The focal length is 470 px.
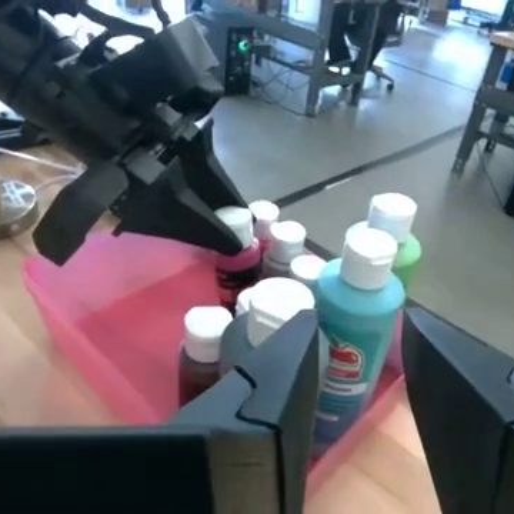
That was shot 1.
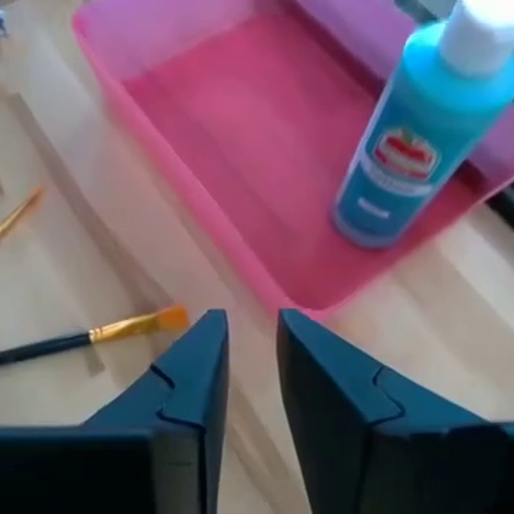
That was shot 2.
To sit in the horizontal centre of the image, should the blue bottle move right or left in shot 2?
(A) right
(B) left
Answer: B
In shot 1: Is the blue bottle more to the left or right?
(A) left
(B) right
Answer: B
